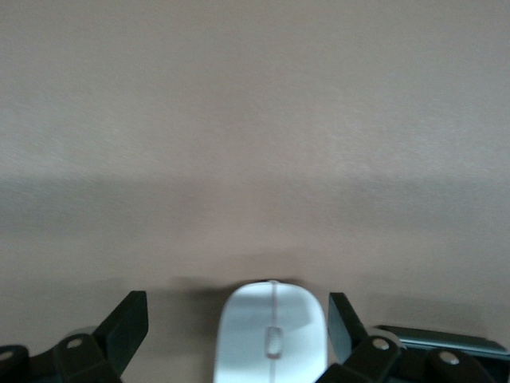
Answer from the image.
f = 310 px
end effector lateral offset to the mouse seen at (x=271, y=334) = right: 1.7 cm
